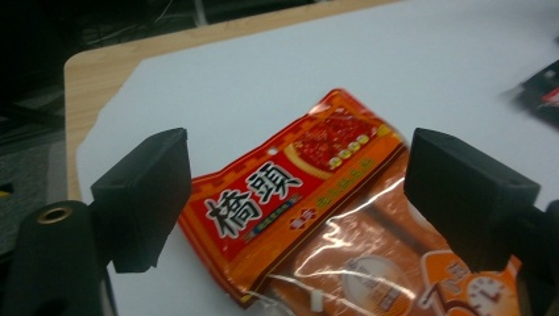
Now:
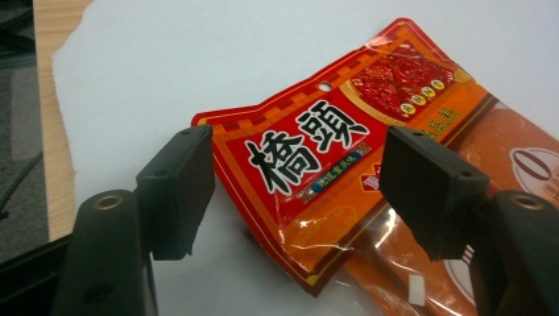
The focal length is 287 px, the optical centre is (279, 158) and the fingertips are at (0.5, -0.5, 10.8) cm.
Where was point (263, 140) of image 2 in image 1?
[221, 197]
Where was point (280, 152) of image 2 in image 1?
[232, 205]
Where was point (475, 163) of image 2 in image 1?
[380, 201]
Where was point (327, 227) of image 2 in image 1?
[259, 259]
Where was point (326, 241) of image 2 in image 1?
[256, 269]
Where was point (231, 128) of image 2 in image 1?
[195, 192]
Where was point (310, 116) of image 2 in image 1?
[257, 176]
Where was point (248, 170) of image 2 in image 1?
[205, 222]
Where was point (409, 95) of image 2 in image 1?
[338, 151]
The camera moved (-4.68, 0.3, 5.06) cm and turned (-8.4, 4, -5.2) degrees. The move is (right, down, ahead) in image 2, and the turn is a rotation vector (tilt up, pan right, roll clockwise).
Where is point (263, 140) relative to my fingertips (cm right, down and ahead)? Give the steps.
Same point in image 1: (221, 197)
Lens distortion: small
Without the rotation = (221, 197) rotated by (8.4, -4, 5.2) degrees = (199, 149)
Disparity in x = 199 - 263 = -64 px
Pixels from centre = 199 - 279 = -80 px
Depth = (focal length * move right - pixels from centre * move ahead) / disparity = (287 * (-4.68) - (-80) * 5.06) / (-64) = (-1343.16 - (-404.8)) / (-64) = -938.36 / (-64) = 14.7 cm
Right of the camera = (x - centre x) * depth / focal length = (263 - 279) * 14.7 / 287 = -0.8 cm
Down from the camera = (y - centre y) * depth / focal length = (140 - 158) * 14.7 / 287 = -0.9 cm
From the fingertips = (right, down, depth) - fingertips = (-0.8, -0.9, 14.7) - (0.5, -0.5, 10.8) = (-1.3, -0.4, 3.9) cm
Is that point where the fingertips would close? no
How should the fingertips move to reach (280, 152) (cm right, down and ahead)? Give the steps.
Same point in image 1: (232, 205)
Lens distortion: small
Without the rotation = (232, 205) rotated by (8.4, -4, 5.2) degrees = (210, 158)
Disparity in x = 210 - 280 = -70 px
Pixels from centre = 210 - 279 = -69 px
Depth = (focal length * move right - pixels from centre * move ahead) / disparity = (287 * (-4.68) - (-69) * 5.06) / (-70) = (-1343.16 - (-349.14)) / (-70) = -994.02 / (-70) = 14.2 cm
Right of the camera = (x - centre x) * depth / focal length = (280 - 279) * 14.2 / 287 = 0.0 cm
Down from the camera = (y - centre y) * depth / focal length = (152 - 158) * 14.2 / 287 = -0.3 cm
From the fingertips = (right, down, depth) - fingertips = (0.0, -0.3, 14.2) - (0.5, -0.5, 10.8) = (-0.5, 0.2, 3.4) cm
Is that point where the fingertips would close? no
